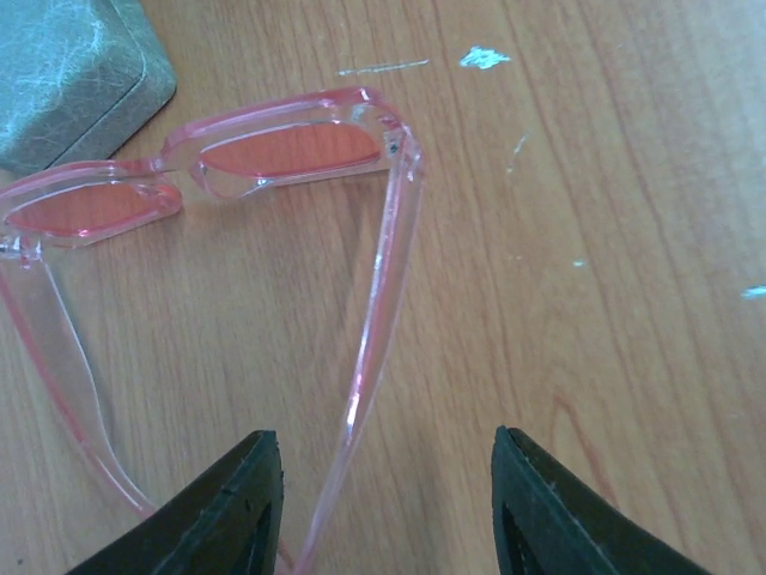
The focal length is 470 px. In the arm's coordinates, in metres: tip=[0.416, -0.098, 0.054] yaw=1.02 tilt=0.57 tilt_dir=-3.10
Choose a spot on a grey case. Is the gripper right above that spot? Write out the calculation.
Grey case: at (86, 71)
Where the gripper would land: (436, 412)
Error right in the picture ≈ -0.099 m
Error up in the picture ≈ 0.104 m
Picture right, in the arm's axes = (cos(yaw), sin(yaw)) = (cos(1.02), sin(1.02)) = (0.523, 0.852)
Picture up, in the arm's axes = (-sin(yaw), cos(yaw)) = (-0.852, 0.523)
Move = error right * picture right + error up * picture up = -0.099 * (0.523, 0.852) + 0.104 * (-0.852, 0.523) = (-0.140, -0.030) m
New position = tip + move = (0.416, -0.098) + (-0.140, -0.030) = (0.276, -0.128) m
Length of the move = sqrt((-0.140)^2 + (-0.030)^2) = 0.143 m
Lined up (within 0.02 m)? 0.143 >= 0.02, so no
